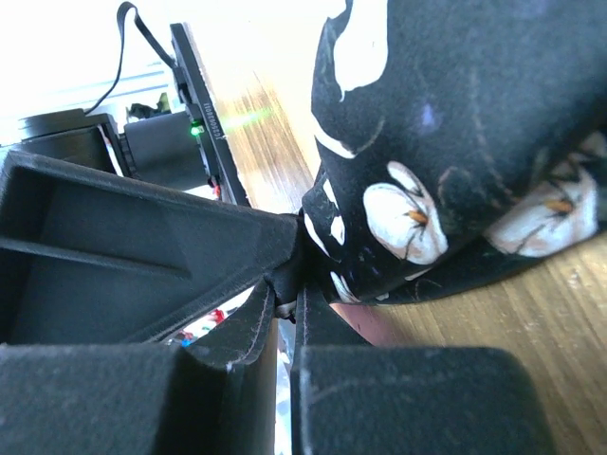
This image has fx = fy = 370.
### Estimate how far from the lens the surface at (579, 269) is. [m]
From where the picture was taken, the surface at (579, 269) is about 0.047 metres away.

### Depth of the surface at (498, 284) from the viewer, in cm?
The estimated depth of the surface at (498, 284) from the camera is 6.1 centimetres.

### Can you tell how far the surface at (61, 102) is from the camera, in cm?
The distance from the camera to the surface at (61, 102) is 58.3 centimetres.

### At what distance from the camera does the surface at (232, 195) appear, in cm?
The surface at (232, 195) has a depth from the camera of 27.4 centimetres.

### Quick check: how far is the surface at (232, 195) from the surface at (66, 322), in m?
Between the surface at (232, 195) and the surface at (66, 322), the distance is 0.175 metres.

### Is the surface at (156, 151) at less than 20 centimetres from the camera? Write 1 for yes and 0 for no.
0

